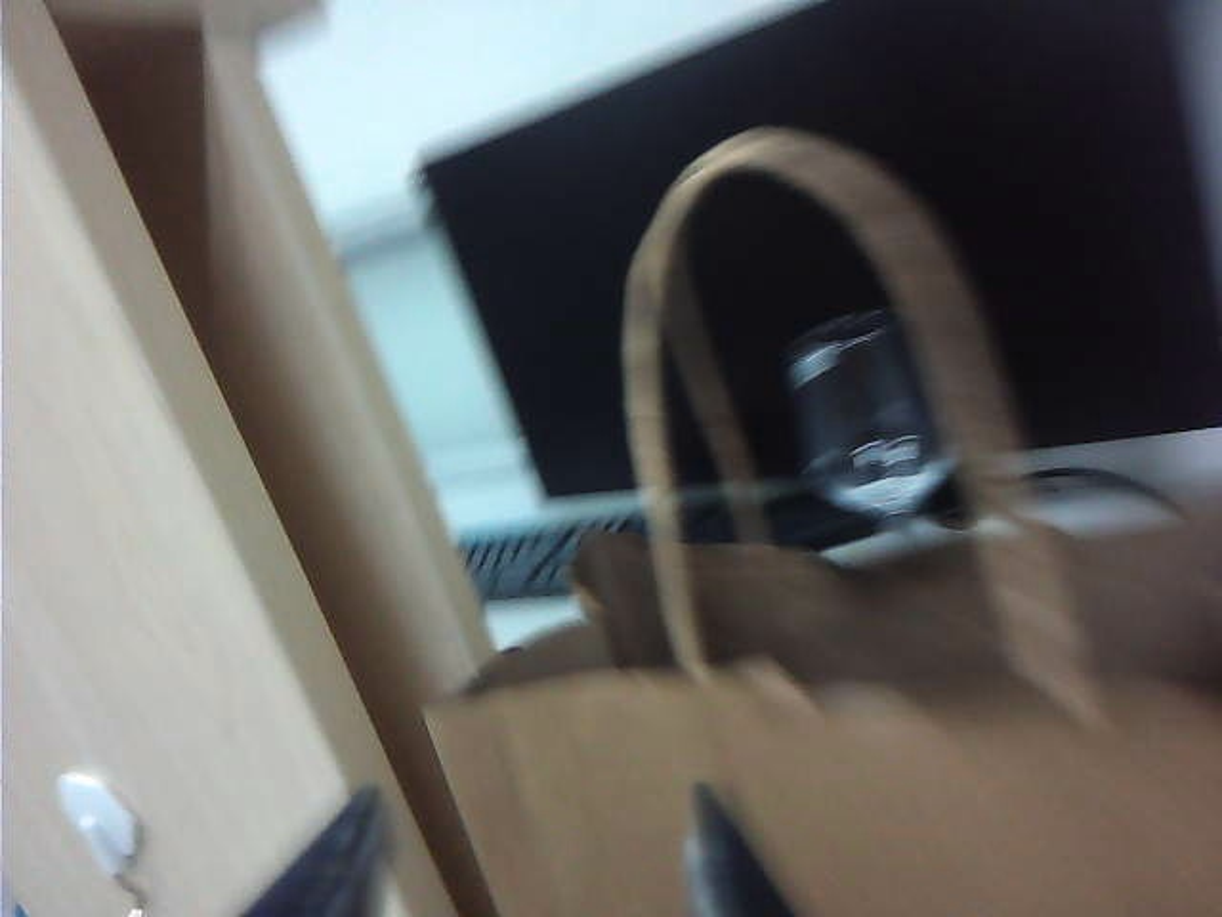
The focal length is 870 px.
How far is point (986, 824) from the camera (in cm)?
17.7
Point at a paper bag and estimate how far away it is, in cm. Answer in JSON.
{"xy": [858, 782], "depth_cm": 18.7}
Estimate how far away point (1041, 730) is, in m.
0.17
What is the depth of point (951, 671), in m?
0.18
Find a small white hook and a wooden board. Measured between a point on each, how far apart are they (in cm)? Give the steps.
Small white hook: at (94, 818), depth ≈ 27.2 cm
Wooden board: at (115, 537), depth ≈ 21.4 cm
Gap across the image ≈ 10.2 cm
Depth gap = 27.2 - 21.4 = 5.8 cm
Straight-line distance = √(gap across the image² + depth gap²) = √(10.2² + 5.8²) = 11.7 cm
